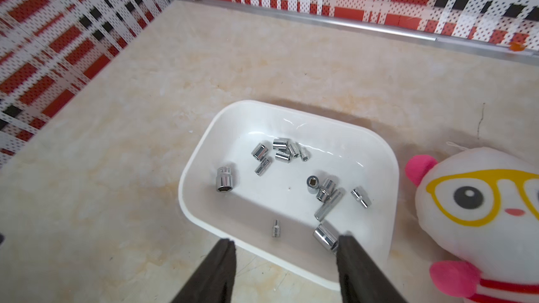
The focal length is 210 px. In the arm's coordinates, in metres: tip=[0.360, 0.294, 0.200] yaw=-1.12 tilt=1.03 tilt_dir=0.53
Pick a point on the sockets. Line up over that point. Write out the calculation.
Sockets: pixel (326, 190)
Spot straight below the gripper: (302, 265)
Offset right in the picture ≈ 0.032 m
Offset up in the picture ≈ 0.083 m
Picture right, in the arm's axes = (cos(yaw), sin(yaw)) = (cos(-1.12), sin(-1.12)) = (0.436, -0.900)
Picture up, in the arm's axes = (-sin(yaw), cos(yaw)) = (0.900, 0.436)
Move = offset right · picture right + offset up · picture up = 0.032 · (0.436, -0.900) + 0.083 · (0.900, 0.436) = (0.089, 0.007) m
Target = tip + move = (0.360, 0.294) + (0.089, 0.007) = (0.449, 0.301) m
Distance to move = √(0.089² + 0.007²) = 0.089 m
Lined up before the move (within 0.02 m)? 0.089 ≥ 0.02, so no
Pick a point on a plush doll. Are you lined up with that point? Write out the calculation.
Plush doll: pixel (497, 206)
Spot straight below the gripper: (302, 265)
Offset right in the picture ≈ 0.176 m
Offset up in the picture ≈ 0.043 m
Picture right, in the arm's axes = (cos(yaw), sin(yaw)) = (cos(-1.12), sin(-1.12)) = (0.436, -0.900)
Picture up, in the arm's axes = (-sin(yaw), cos(yaw)) = (0.900, 0.436)
Move = offset right · picture right + offset up · picture up = 0.176 · (0.436, -0.900) + 0.043 · (0.900, 0.436) = (0.115, -0.140) m
Target = tip + move = (0.360, 0.294) + (0.115, -0.140) = (0.475, 0.154) m
Distance to move = √(0.115² + (-0.140)²) = 0.181 m
Lined up (within 0.02 m)? 0.181 ≥ 0.02, so no
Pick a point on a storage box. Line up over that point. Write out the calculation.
Storage box: pixel (191, 173)
Spot straight below the gripper: (302, 265)
Offset right in the picture ≈ -0.142 m
Offset up in the picture ≈ 0.099 m
Picture right, in the arm's axes = (cos(yaw), sin(yaw)) = (cos(-1.12), sin(-1.12)) = (0.436, -0.900)
Picture up, in the arm's axes = (-sin(yaw), cos(yaw)) = (0.900, 0.436)
Move = offset right · picture right + offset up · picture up = -0.142 · (0.436, -0.900) + 0.099 · (0.900, 0.436) = (0.027, 0.171) m
Target = tip + move = (0.360, 0.294) + (0.027, 0.171) = (0.387, 0.465) m
Distance to move = √(0.027² + 0.171²) = 0.173 m
Lined up before the move (within 0.02 m)? 0.173 ≥ 0.02, so no
